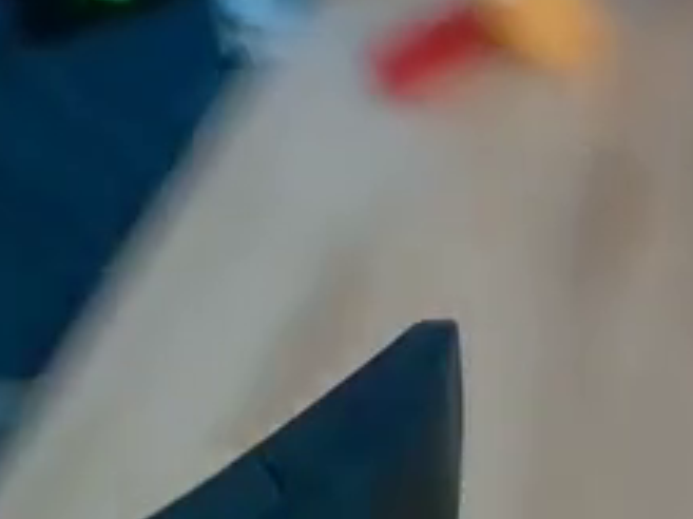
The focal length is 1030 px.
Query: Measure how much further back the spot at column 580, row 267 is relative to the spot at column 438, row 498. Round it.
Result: ~20 cm
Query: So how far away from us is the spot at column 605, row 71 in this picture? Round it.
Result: ~35 cm
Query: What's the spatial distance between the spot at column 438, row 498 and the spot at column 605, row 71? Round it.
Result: ~29 cm
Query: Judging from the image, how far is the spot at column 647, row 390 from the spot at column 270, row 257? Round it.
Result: ~18 cm
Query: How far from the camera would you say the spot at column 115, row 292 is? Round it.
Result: ~44 cm
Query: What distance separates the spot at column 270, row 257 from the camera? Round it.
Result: ~39 cm
